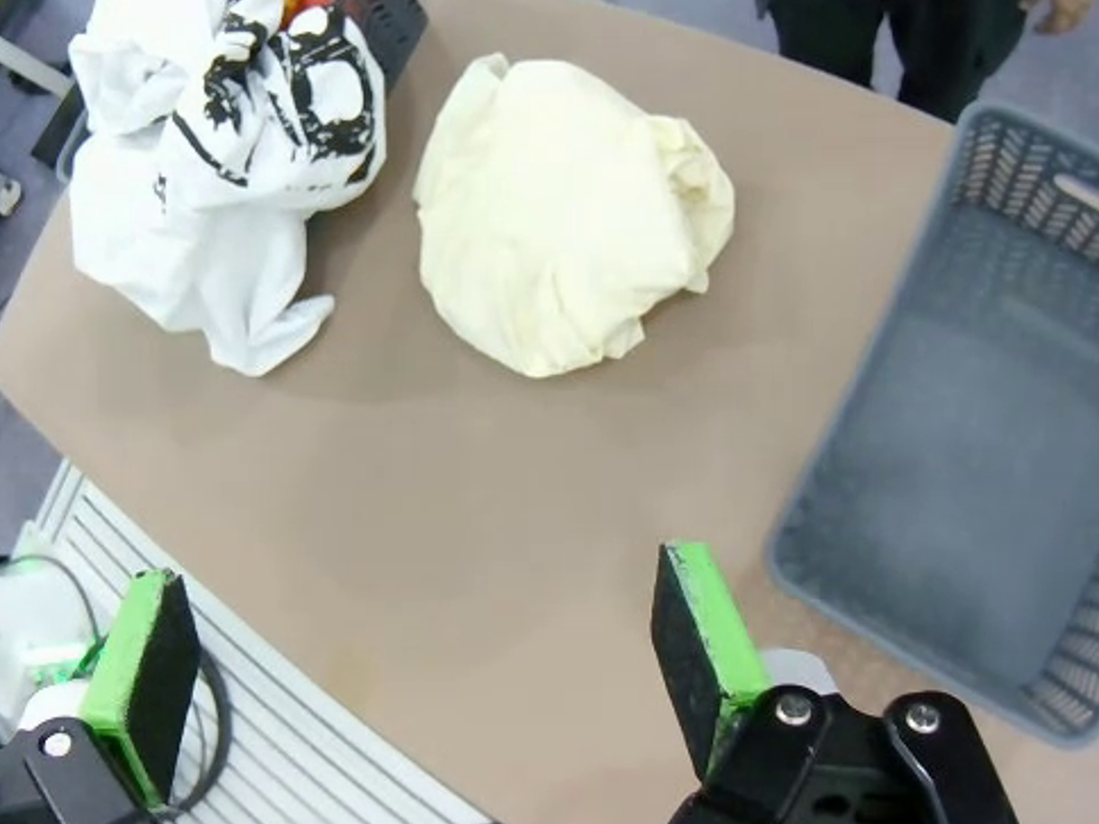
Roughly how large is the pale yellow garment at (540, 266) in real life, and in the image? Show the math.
Physical size ≈ 20.5 cm
Opposite edges: (495, 357), (624, 100)
Size in pixels = sqrt((624 - 495)^2 + (357 - 100)^2) = 288 px
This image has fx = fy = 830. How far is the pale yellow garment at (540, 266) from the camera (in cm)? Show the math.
Depth = focal length * physical size / size in pixels = 830 * 20.5 / 288 = 59.1 cm
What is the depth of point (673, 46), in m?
0.61
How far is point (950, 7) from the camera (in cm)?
64.9
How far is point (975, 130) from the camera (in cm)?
39.6
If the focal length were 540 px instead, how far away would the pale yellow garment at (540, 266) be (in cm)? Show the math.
Depth = focal length * physical size / size in pixels = 540 * 20.5 / 288 = 38.4 cm
